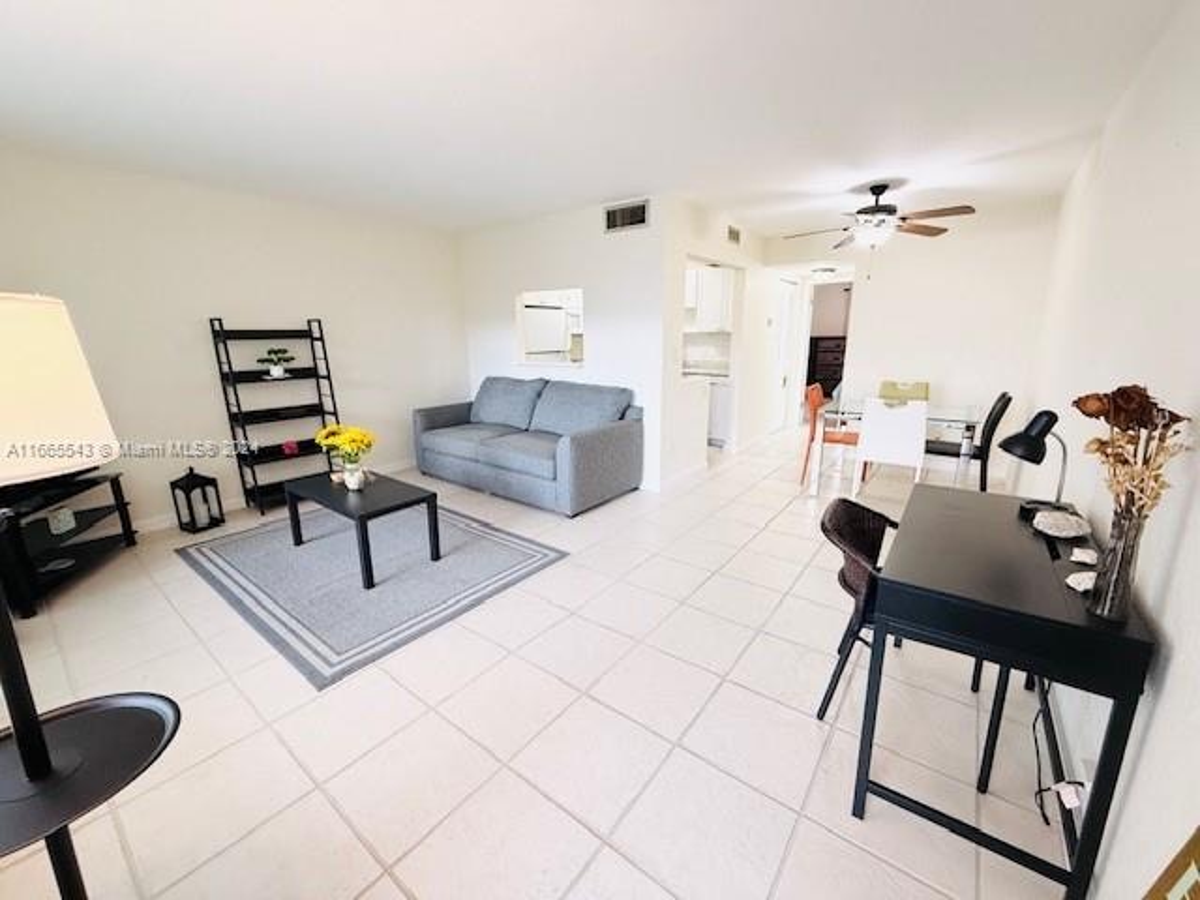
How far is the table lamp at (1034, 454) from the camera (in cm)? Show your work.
Edges: (1043, 409), (1043, 504)
Actual size ≈ 28.0 cm
Apparent size = 504 - 409 = 95 px
Focal length ≈ 490 px
Distance = focal length · actual size / apparent size = 490 · 28.0 / 95 = 144.4 cm
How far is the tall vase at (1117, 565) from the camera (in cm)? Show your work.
Edges: (1129, 510), (1106, 620)
Actual size ≈ 24.5 cm
Apparent size = √((1129 - 1106)² + (620 - 510)²) = 112 px
Distance = focal length · actual size / apparent size = 490 · 24.5 / 112 = 107.2 cm
